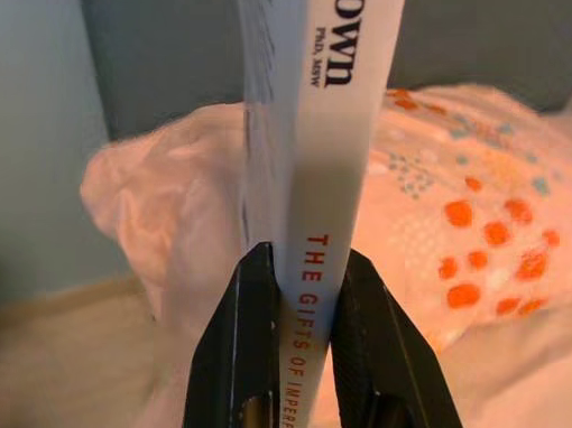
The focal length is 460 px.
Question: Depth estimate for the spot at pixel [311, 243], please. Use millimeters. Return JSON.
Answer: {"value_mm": 74}

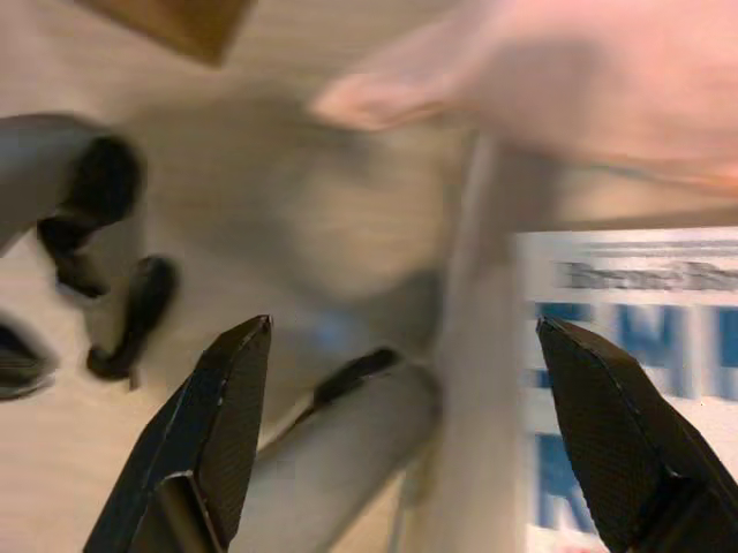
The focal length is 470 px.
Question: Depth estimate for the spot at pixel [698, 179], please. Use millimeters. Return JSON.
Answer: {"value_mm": 201}

